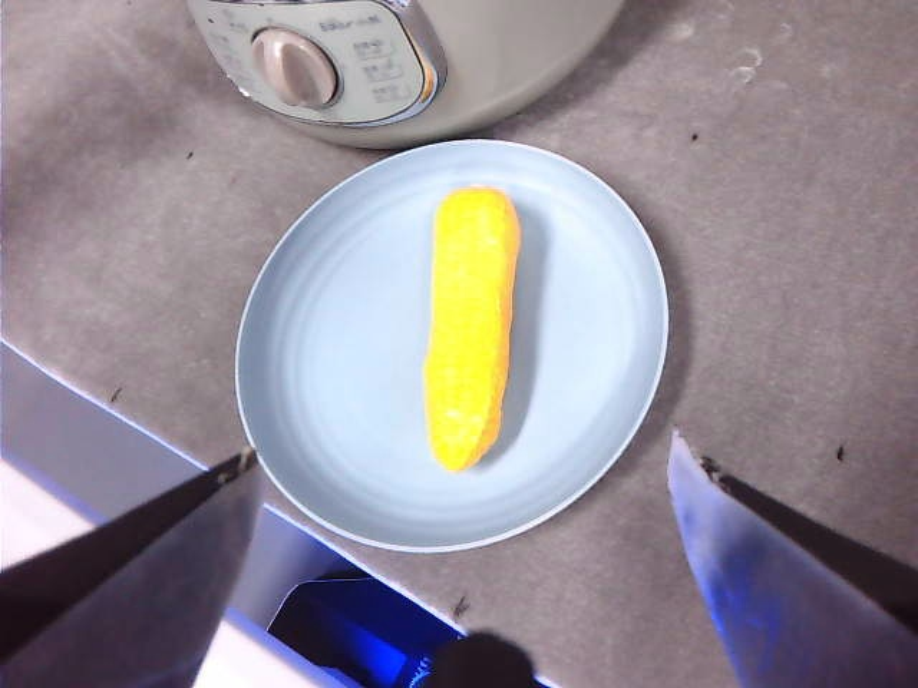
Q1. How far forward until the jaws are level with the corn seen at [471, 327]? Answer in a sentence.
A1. Projected onto the approach axis, the distance from the fingertips to the corn seen at [471, 327] comes to 143 millimetres.

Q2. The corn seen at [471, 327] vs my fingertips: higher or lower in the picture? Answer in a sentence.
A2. The corn seen at [471, 327] is higher in the picture.

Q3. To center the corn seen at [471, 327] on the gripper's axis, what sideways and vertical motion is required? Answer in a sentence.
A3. To center the corn seen at [471, 327] on the tool axis, the gripper moves 1 millimetre right and 21 millimetres down.

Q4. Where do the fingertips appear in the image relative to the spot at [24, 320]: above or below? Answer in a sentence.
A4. The fingertips appear below the spot at [24, 320] in the image.

